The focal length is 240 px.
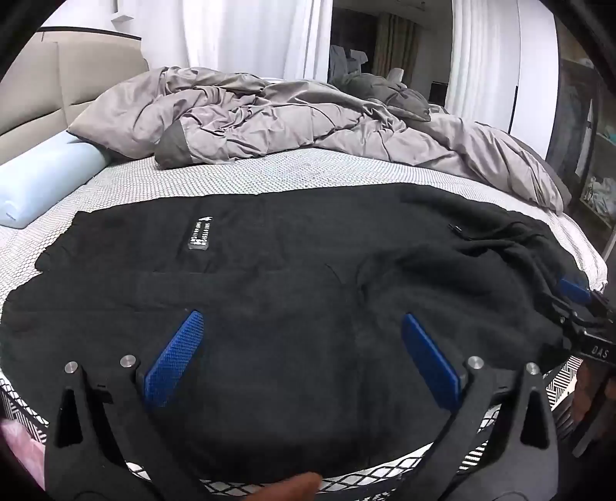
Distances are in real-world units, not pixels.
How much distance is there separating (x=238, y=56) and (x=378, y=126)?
53.54 inches

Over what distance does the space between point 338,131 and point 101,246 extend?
2.717 feet

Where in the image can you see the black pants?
[270, 278]

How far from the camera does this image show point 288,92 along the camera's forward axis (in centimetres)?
78.0

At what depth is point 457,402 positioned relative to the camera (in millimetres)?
51

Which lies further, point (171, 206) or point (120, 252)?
point (171, 206)

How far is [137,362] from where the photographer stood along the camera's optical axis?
0.206 ft

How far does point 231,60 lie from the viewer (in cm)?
134.8

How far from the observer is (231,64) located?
136.3cm

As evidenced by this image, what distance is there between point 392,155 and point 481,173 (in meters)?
0.380

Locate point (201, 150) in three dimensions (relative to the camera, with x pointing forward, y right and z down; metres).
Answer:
(0.589, -0.282, -0.274)

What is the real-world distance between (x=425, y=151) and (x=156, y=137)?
0.981m

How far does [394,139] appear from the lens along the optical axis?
802 millimetres

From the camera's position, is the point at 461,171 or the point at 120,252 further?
the point at 461,171

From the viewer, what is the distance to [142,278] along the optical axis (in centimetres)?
23.1

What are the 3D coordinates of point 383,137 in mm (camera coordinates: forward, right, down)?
(812, 314, -426)

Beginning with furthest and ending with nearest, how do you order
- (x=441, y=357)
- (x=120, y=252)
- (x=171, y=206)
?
1. (x=171, y=206)
2. (x=120, y=252)
3. (x=441, y=357)

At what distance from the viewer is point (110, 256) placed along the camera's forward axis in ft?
0.824
